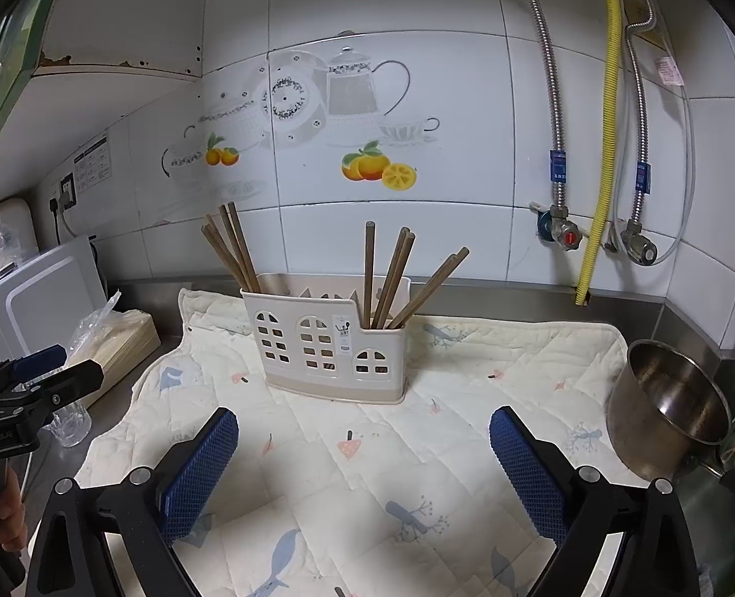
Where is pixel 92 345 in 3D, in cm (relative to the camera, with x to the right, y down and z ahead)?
(-49.1, 7.2, 39.5)

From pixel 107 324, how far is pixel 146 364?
0.11 metres

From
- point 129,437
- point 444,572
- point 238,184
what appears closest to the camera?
point 444,572

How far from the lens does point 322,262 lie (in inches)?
18.34

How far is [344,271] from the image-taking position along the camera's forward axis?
46.6 centimetres

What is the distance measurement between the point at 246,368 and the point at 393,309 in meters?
0.24

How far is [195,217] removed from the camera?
0.47 meters

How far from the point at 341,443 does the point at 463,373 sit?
0.20 metres

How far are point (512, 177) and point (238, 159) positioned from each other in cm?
39.1

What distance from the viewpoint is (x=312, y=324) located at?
337 millimetres

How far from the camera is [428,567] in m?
0.18

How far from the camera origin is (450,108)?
340 millimetres

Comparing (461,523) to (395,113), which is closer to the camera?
(461,523)

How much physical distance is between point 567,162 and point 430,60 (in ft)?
0.73

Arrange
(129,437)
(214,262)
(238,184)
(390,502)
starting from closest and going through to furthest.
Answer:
(390,502) < (129,437) < (238,184) < (214,262)

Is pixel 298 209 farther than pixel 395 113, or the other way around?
pixel 298 209

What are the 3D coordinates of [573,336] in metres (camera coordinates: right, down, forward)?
(0.305, 0.051, 0.389)

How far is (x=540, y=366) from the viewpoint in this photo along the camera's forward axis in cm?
39.5

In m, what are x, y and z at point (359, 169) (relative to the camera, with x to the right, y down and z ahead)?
(-0.010, -0.174, 0.398)

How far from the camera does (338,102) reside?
0.36 metres

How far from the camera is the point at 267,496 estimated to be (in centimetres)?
24.9

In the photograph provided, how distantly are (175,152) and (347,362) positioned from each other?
1.490 feet

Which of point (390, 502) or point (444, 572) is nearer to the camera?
point (444, 572)
